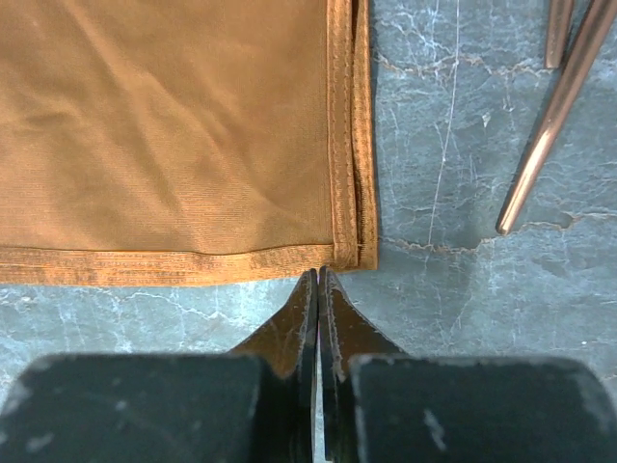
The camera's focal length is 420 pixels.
Query: Give me the depth of point [318, 100]. [centimeters] Leave out the unit.
Result: 14.5
Query: Which one is more distant from the lens: point [475, 275] or point [348, 317]?
Result: point [475, 275]
Query: How far back from the lens is point [588, 55], in centimeters? Leave out the unit.
Result: 11.7
